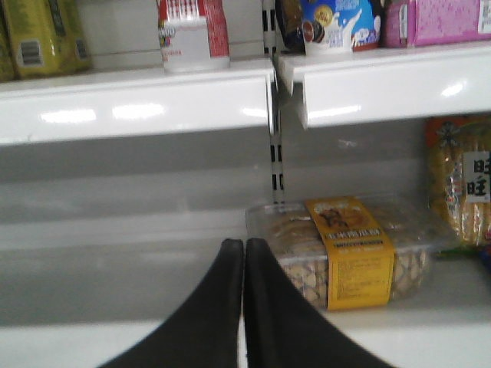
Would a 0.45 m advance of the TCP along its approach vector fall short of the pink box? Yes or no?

No.

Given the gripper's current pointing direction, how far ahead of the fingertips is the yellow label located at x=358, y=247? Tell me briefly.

0.259 m more.

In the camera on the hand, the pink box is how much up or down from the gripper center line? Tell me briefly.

It's 0.073 m up.

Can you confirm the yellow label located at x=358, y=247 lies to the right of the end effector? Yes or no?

Yes.

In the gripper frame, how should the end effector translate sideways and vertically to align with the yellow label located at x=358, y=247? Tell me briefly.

It's 0.127 m right and 0.158 m down.

